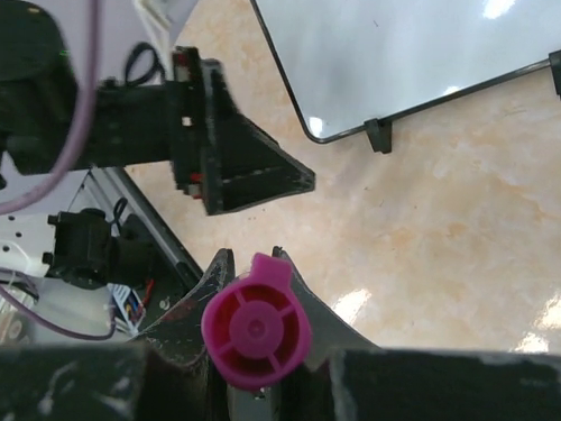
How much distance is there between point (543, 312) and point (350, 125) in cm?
22.4

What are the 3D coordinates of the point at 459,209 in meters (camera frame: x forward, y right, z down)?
(0.368, 0.148, -0.001)

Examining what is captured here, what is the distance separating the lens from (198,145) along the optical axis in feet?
0.959

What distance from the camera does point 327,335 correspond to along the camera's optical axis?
0.080m

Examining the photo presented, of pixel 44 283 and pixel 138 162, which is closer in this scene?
pixel 138 162

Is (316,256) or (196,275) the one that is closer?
(316,256)

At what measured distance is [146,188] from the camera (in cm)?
68.8

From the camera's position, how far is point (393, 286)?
1.277 ft

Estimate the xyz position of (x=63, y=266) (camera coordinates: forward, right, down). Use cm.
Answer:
(49.6, -24.9, 6.4)

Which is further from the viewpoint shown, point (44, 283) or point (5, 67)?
point (44, 283)

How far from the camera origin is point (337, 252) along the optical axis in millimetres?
434

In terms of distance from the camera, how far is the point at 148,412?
0.106ft

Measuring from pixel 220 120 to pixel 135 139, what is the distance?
63 millimetres

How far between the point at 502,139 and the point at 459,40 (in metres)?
0.087

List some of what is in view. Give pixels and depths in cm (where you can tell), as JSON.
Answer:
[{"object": "whiteboard", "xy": [414, 15], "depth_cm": 35.9}, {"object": "marker", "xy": [256, 323]}]

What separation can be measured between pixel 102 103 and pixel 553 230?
1.082ft

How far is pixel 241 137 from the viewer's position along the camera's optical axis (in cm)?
29.4

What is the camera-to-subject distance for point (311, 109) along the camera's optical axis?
1.449 feet
